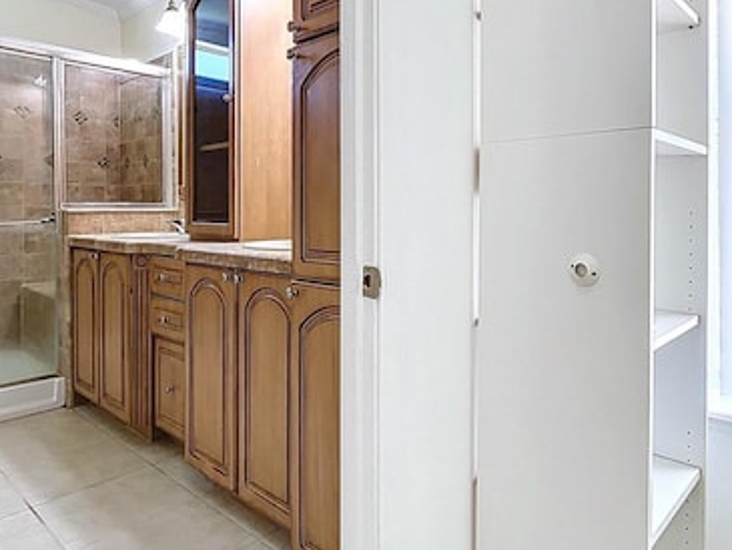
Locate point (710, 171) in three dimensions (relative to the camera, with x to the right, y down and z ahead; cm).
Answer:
(97, -29, 130)

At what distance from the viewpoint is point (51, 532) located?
7.00 feet

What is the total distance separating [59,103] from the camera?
3.41 meters

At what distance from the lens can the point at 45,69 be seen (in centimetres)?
336

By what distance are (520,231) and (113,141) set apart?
332cm

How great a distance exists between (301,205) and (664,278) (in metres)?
0.99

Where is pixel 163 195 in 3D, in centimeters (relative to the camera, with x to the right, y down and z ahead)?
(-125, -54, 363)

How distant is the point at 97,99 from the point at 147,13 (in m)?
0.76

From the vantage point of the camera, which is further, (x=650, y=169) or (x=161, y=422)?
(x=161, y=422)

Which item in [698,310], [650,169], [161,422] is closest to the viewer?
[650,169]

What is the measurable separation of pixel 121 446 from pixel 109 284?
75cm

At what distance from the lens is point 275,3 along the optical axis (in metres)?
2.27

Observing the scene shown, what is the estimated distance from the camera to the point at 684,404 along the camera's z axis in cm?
125

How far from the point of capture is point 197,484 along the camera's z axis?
93.3 inches

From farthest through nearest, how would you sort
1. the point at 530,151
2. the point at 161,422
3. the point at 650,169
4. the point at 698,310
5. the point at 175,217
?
the point at 175,217
the point at 161,422
the point at 698,310
the point at 530,151
the point at 650,169

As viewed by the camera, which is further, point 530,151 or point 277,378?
point 277,378

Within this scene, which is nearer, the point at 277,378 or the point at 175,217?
the point at 277,378

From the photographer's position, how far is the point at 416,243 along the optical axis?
106 centimetres

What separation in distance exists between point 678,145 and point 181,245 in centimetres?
184

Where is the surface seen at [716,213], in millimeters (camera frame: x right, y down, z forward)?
(1004, -171, 1330)

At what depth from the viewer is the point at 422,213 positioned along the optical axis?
3.49ft

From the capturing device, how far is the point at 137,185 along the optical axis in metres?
3.69

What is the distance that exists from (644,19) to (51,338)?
351 centimetres
